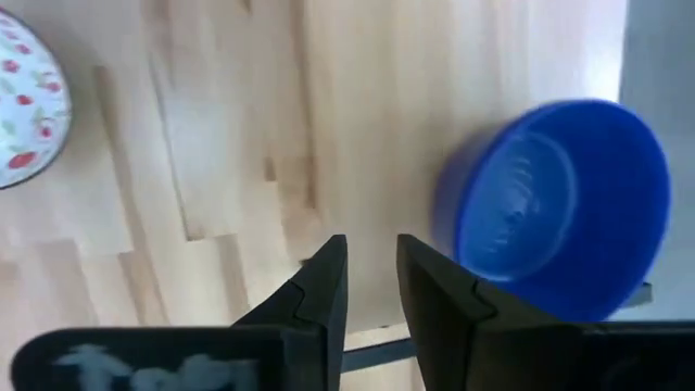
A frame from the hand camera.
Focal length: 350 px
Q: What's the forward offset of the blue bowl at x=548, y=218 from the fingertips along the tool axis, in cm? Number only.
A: 10.7
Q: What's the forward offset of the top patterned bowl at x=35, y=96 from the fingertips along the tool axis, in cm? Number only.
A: 17.6
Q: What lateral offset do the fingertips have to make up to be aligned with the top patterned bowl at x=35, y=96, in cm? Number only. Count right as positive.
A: -24.5
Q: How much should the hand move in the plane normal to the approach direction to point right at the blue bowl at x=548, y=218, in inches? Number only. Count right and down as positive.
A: [+4.6, +1.4]
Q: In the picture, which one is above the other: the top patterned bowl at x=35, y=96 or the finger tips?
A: the top patterned bowl at x=35, y=96
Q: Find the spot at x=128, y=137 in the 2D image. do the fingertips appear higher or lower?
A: lower
